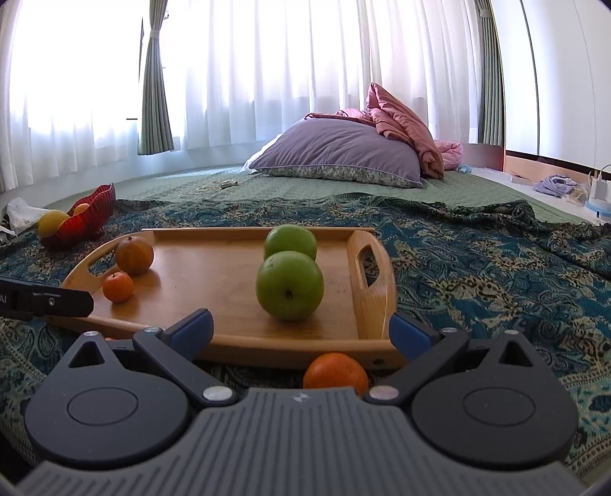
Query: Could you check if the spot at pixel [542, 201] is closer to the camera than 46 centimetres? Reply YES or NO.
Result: NO
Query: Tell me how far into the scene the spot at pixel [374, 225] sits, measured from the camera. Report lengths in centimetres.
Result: Approx. 48.4 centimetres
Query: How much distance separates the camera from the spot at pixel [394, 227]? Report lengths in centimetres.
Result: Approx. 43.5 centimetres
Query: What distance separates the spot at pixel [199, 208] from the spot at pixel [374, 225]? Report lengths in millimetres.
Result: Approx. 396 millimetres
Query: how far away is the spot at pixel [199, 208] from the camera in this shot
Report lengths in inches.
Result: Approx. 24.9 inches
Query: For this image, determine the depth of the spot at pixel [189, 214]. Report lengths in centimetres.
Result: Approx. 58.9 centimetres
